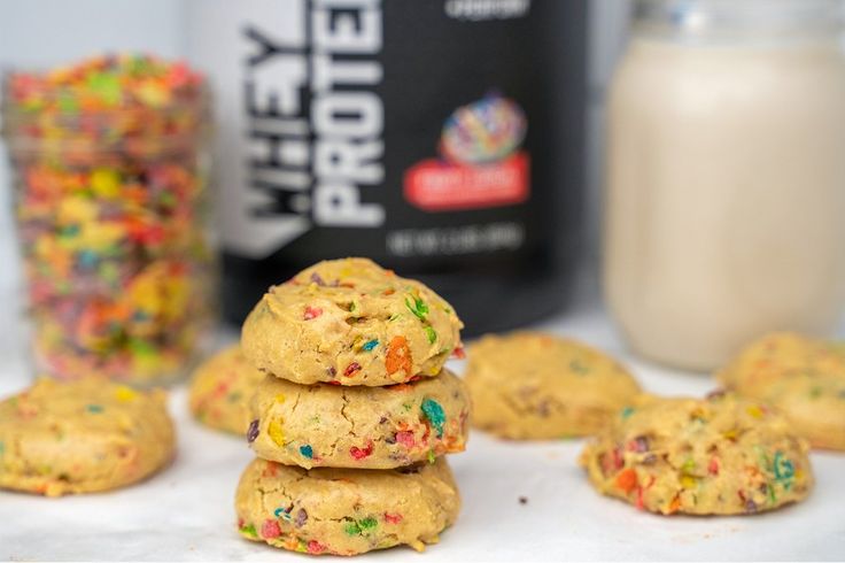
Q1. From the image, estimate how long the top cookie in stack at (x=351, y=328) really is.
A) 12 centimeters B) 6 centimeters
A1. B) 6 centimeters

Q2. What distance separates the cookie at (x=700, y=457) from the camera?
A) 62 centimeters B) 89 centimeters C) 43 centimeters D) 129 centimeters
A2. A) 62 centimeters

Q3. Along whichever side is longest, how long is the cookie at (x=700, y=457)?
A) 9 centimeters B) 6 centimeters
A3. B) 6 centimeters

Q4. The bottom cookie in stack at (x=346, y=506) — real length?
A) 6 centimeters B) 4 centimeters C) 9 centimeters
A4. A) 6 centimeters

